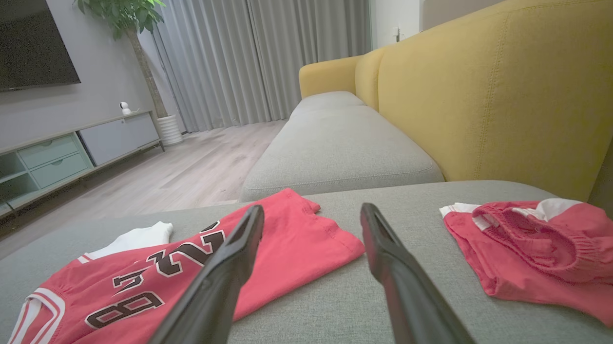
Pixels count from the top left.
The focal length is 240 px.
i need the depth for the garment located at (289, 246)
(1) 0.216 m
(2) 0.110 m
(3) 0.303 m
(4) 0.154 m
Answer: 3
What distance separates point (73, 79) from the camera?
(1) 2.160 m
(2) 3.168 m
Answer: 1
how far away is point (78, 293) from the camera in this shot
(1) 0.276 m
(2) 0.133 m
Answer: 1
Please give distance of the garment located at (289, 246) from point (138, 14).
(1) 3.508 m
(2) 7.036 m
(3) 1.749 m
Answer: 1
Depth check: which is nearer the camera, point (138, 14) or point (305, 270)?
(1) point (305, 270)
(2) point (138, 14)
Answer: 1
Which has the larger depth value, point (571, 184) or point (64, 30)?
(1) point (571, 184)
(2) point (64, 30)
Answer: 2
the depth at point (331, 118)?
(1) 9.736 m
(2) 1.175 m
(3) 2.378 m
(4) 4.811 m
Answer: 2
